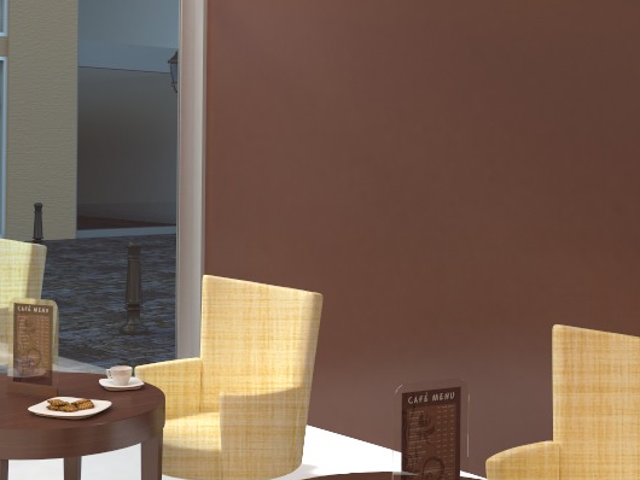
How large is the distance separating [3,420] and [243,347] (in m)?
1.31

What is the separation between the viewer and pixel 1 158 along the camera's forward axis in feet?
17.8

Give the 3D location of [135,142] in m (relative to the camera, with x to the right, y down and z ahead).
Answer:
(-1.05, -0.55, 6.02)

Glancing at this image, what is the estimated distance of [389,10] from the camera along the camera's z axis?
5205 millimetres

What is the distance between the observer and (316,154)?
5.62m

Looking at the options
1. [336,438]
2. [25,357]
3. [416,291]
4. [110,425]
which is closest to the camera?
[110,425]

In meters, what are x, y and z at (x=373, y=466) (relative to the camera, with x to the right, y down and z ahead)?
(0.26, 1.11, 5.40)

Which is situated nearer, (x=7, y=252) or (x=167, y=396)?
(x=167, y=396)

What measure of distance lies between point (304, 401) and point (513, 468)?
1.08 metres

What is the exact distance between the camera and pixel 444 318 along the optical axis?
16.6ft

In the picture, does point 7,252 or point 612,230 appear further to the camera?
point 7,252

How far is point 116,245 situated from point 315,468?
66.2 inches

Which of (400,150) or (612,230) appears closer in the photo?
(612,230)

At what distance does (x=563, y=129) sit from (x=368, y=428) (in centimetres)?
185

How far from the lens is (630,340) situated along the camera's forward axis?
10.8 ft

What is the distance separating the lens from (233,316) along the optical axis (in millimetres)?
4486

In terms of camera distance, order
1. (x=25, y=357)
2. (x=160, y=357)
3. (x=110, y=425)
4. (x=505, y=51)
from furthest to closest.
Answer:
1. (x=160, y=357)
2. (x=505, y=51)
3. (x=25, y=357)
4. (x=110, y=425)

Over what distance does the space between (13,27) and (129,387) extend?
246cm

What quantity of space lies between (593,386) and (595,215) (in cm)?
124

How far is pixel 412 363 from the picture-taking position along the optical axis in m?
5.21

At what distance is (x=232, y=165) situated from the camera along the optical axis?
6.11 metres

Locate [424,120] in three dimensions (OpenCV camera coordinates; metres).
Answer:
(0.49, -0.57, 5.08)

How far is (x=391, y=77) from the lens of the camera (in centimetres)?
521
